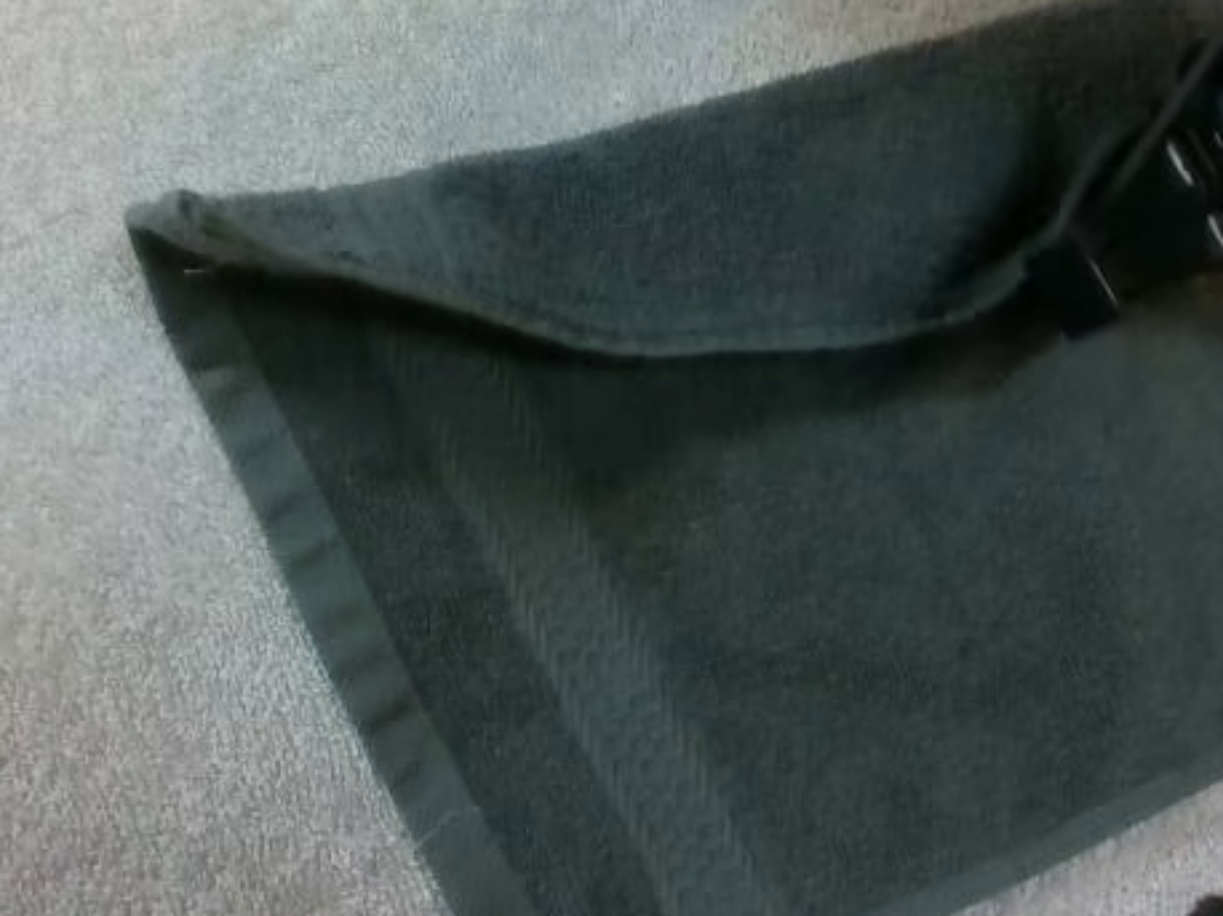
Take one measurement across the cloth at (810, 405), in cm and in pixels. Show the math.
Actual span ≈ 21.5 cm
Edge pixels: (667, 119), (1042, 866)
Apparent span = √((1042 − 667)² + (866 − 119)²) = 836 px
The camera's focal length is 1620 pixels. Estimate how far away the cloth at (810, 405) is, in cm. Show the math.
Depth = focal length × actual span ÷ apparent span = 1620 × 21.5 ÷ 836 = 41.7 cm
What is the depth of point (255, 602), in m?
0.398
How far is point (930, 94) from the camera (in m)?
0.434
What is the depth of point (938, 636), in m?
0.408
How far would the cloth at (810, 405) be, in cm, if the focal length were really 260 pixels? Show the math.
Depth = focal length × actual span ÷ apparent span = 260 × 21.5 ÷ 836 = 6.7 cm
